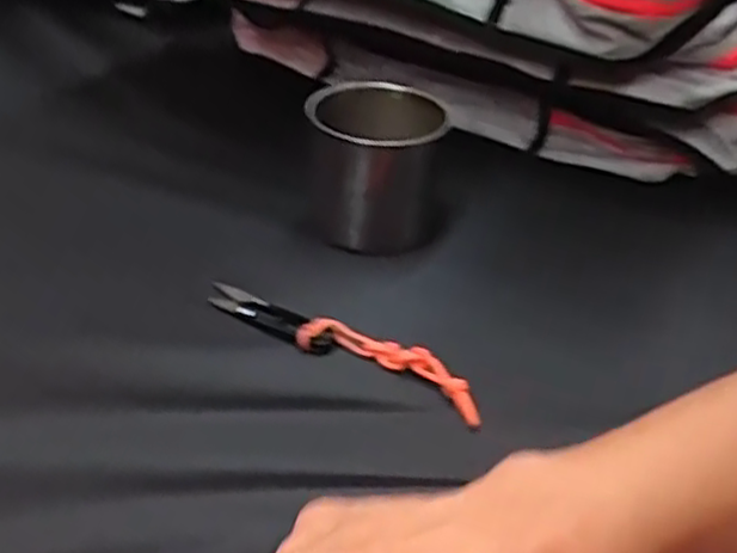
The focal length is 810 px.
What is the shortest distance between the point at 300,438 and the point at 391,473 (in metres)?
0.053

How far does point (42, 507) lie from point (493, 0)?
18.07 inches

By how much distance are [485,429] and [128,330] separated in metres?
0.224

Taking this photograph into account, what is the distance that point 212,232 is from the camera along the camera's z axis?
0.582 metres

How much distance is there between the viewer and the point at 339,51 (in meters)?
0.802

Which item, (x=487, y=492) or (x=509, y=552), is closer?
(x=509, y=552)

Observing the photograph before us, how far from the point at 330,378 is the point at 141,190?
0.721 feet

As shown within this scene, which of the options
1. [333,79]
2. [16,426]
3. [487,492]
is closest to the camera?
[487,492]

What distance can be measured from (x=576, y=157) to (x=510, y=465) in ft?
1.708

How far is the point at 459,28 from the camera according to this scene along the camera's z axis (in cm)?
64.0

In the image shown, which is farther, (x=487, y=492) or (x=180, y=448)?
(x=180, y=448)

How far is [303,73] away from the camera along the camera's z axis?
2.817ft

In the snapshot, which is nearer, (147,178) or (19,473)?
(19,473)

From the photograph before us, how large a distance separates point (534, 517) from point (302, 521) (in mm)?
77

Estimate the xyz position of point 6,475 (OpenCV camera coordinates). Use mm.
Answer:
(-184, 102, 415)

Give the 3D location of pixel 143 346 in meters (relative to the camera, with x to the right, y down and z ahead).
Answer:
(-0.137, 0.043, 0.497)

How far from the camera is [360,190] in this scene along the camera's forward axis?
1.922 feet

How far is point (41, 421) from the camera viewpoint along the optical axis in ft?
1.457

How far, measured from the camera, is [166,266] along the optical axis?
0.541 meters

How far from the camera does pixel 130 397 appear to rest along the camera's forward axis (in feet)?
1.520

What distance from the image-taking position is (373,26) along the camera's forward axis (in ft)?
2.283

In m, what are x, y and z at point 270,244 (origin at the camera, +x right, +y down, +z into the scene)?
(-0.073, -0.024, 0.603)

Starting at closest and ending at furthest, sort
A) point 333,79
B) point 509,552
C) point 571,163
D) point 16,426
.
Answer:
point 509,552, point 16,426, point 571,163, point 333,79
